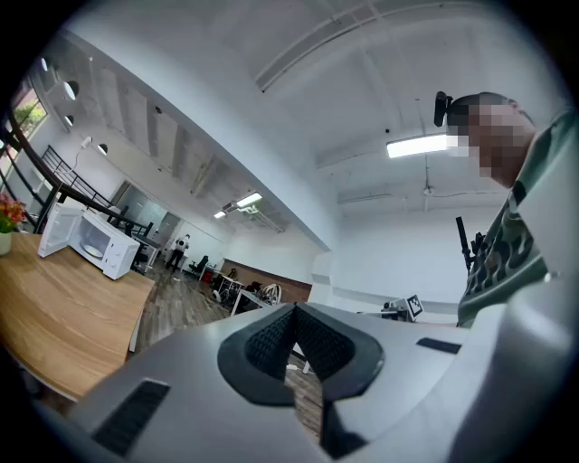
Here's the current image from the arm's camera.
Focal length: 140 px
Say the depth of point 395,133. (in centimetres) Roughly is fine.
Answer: 141 centimetres
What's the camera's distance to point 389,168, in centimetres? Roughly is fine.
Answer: 188 centimetres
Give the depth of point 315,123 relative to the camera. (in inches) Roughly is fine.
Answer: 71 inches
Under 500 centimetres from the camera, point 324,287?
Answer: Yes
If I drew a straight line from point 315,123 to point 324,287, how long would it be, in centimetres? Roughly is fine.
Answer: 290 centimetres
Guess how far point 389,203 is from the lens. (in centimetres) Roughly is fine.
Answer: 231 centimetres
